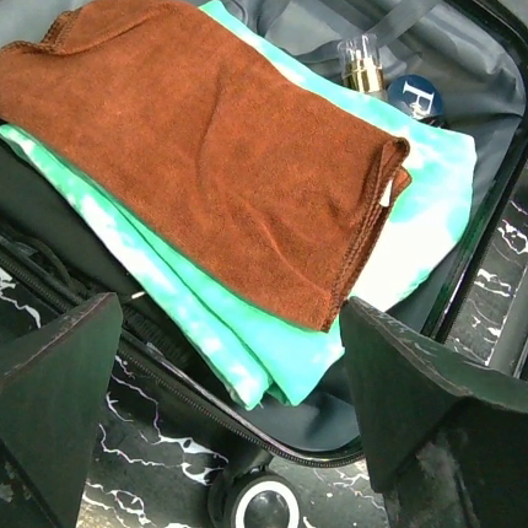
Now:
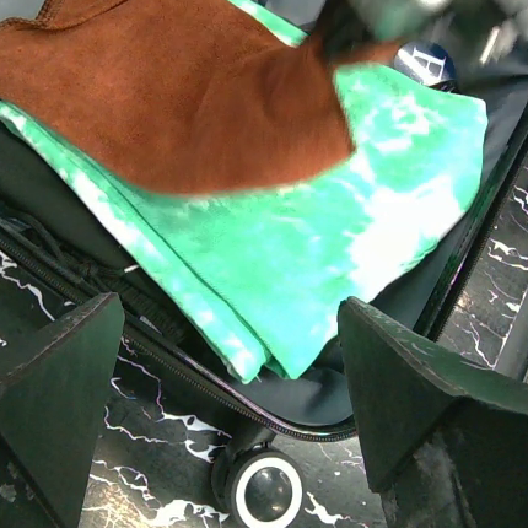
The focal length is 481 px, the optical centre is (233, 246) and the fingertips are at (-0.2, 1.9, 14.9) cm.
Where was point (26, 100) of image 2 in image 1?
[35, 124]
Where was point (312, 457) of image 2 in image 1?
[305, 479]
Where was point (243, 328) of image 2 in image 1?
[248, 356]
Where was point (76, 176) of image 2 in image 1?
[85, 202]
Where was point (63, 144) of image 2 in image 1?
[72, 170]
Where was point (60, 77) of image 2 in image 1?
[69, 103]
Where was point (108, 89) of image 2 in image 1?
[117, 116]
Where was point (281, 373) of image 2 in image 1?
[282, 399]
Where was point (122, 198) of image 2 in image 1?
[130, 226]
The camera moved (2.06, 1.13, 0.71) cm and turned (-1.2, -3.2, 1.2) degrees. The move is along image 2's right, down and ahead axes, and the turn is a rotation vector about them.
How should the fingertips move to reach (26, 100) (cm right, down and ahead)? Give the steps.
In image 1: (35, 124)
Lens distortion: small
With the camera's turn undone = (35, 124) rotated by (1.2, 3.2, -1.2) degrees = (62, 120)
Parallax in x = 62 - 26 = 36 px
Pixels from centre = 62 - 233 = -171 px
Depth = (focal length * move right - pixels from centre * move ahead) / parallax = (481 * 2.06 - (-171) * 0.71) / 36 = (990.86 - (-121.41)) / 36 = 1112.27 / 36 = 30.9 cm
Right of the camera ~ -13.4 cm
Down from the camera ~ -9.5 cm
Offset = (right, down, depth) - fingertips = (-13.4, -9.5, 30.9) - (-0.2, 1.9, 14.9) = (-13.2, -11.4, 16.0) cm
Between the fingers? no
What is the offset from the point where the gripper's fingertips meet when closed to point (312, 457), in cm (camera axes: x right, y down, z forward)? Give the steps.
In image 1: (305, 479)
Lens distortion: small
With the camera's turn undone = (305, 479) rotated by (1.2, 3.2, -1.2) degrees = (337, 467)
Parallax in x = 337 - 312 = 25 px
Pixels from centre = 337 - 233 = 104 px
Depth = (focal length * move right - pixels from centre * move ahead) / parallax = (481 * 2.06 - 104 * 0.71) / 25 = (990.86 - 73.84) / 25 = 917.02 / 25 = 36.7 cm
Right of the camera ~ 6.1 cm
Down from the camera ~ 16.3 cm
Offset = (right, down, depth) - fingertips = (6.1, 16.3, 36.7) - (-0.2, 1.9, 14.9) = (6.3, 14.4, 21.8) cm
Between the fingers? no
